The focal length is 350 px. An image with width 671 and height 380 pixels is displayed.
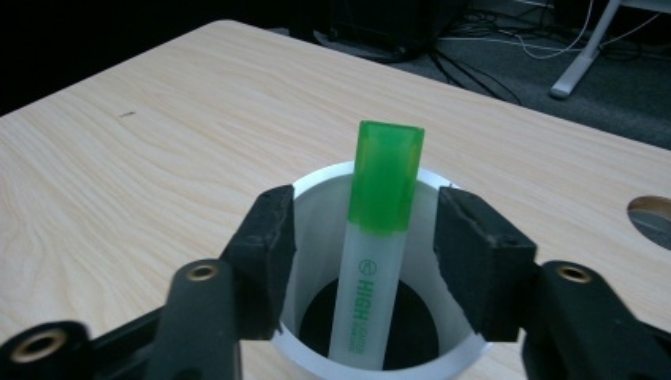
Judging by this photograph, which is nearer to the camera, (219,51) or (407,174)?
(407,174)

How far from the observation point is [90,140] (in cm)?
32.0

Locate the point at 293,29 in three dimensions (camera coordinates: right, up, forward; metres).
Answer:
(-0.192, 0.746, 1.596)

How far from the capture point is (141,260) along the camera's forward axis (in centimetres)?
22.8

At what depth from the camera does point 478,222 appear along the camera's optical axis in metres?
0.077

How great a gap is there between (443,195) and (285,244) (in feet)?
0.146

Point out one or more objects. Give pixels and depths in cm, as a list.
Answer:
- highlighter (380, 214): 9.6 cm

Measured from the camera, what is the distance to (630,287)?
20.1cm

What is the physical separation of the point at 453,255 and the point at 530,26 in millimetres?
2253

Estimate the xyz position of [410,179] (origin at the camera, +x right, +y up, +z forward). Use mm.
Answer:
(21, 3, 94)

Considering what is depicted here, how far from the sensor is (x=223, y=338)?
50mm

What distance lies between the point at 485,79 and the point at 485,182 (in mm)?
1475

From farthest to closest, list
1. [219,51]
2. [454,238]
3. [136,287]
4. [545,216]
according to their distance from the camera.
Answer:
[219,51], [545,216], [136,287], [454,238]

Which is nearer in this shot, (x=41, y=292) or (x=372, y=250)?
(x=372, y=250)

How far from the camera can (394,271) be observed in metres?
0.101

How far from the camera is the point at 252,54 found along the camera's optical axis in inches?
16.70

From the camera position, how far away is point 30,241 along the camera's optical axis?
243 mm

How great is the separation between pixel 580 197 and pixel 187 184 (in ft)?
0.977
